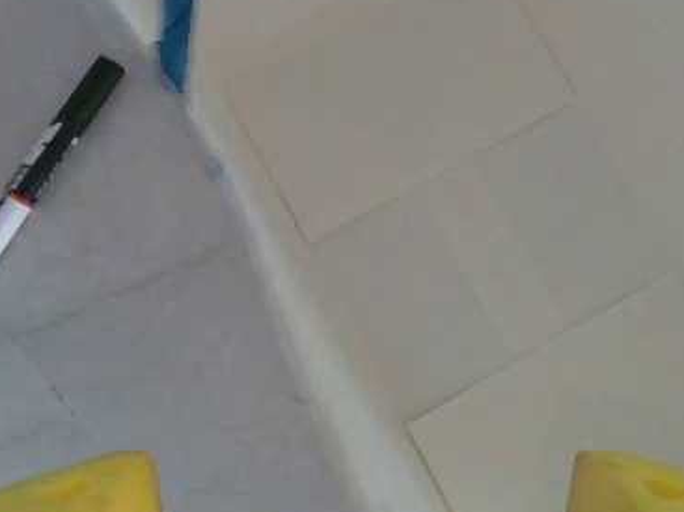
Operator: For this image, is the spot at (x=615, y=429) less than 48 cm away from the camera?
Options: Yes | No
Robot: Yes
Operator: How far from the camera would you say the spot at (x=556, y=196) is?
Options: 21.1 cm | 35.4 cm
Robot: 35.4 cm
Operator: What depth would a depth sensor at the camera report for the spot at (x=17, y=382)?
Options: 57.4 cm | 35.6 cm
Robot: 35.6 cm
Operator: Is the spot at (x=69, y=252) less than 10 cm out from the lens?
Options: No | Yes
Robot: No
Operator: Compare the depth of the spot at (x=150, y=479) and the spot at (x=325, y=399). Which is farther?
Options: the spot at (x=325, y=399) | the spot at (x=150, y=479)
Robot: the spot at (x=325, y=399)
Operator: What's the distance to the spot at (x=153, y=134) from the camera position?
Options: 16.6 cm | 36.5 cm
Robot: 36.5 cm
